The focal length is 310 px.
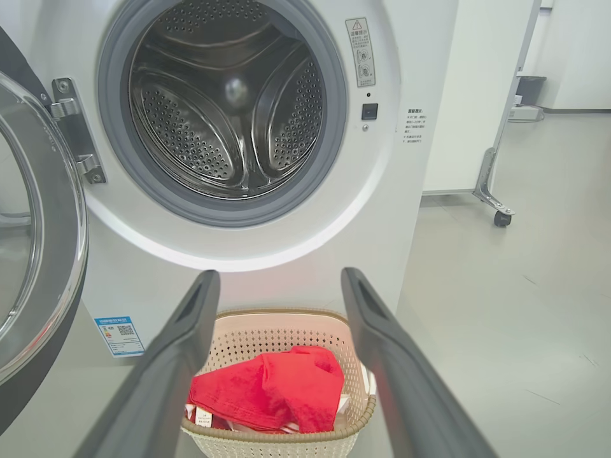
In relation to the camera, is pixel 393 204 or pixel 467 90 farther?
pixel 467 90

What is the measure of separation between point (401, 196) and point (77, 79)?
451mm

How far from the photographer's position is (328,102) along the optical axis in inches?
15.82

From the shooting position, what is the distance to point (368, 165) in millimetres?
451

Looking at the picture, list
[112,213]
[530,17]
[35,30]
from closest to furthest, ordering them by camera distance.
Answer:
[35,30], [112,213], [530,17]

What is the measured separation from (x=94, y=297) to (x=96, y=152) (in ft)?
0.826

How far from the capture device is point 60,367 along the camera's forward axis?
54.0 centimetres

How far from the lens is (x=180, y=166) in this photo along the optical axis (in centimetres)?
43.5

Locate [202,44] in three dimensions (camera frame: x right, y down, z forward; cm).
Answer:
(-13.6, -24.4, 40.4)

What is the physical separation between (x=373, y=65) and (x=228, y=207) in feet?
0.878

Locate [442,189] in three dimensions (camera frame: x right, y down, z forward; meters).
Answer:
(0.499, -0.145, 1.193)

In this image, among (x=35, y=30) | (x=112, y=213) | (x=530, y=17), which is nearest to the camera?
(x=35, y=30)

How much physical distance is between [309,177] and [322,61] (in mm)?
148

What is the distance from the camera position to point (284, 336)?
545 mm

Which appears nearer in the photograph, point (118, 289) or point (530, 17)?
point (118, 289)

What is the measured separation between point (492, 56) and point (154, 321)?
1.141 m

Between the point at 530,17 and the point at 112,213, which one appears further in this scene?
the point at 530,17

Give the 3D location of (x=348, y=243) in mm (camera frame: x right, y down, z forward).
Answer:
(70, 24, 520)

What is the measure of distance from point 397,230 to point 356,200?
0.088 metres

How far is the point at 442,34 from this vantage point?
37.7 cm

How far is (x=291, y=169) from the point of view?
457mm

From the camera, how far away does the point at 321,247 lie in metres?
0.521

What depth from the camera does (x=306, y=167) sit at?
0.450m
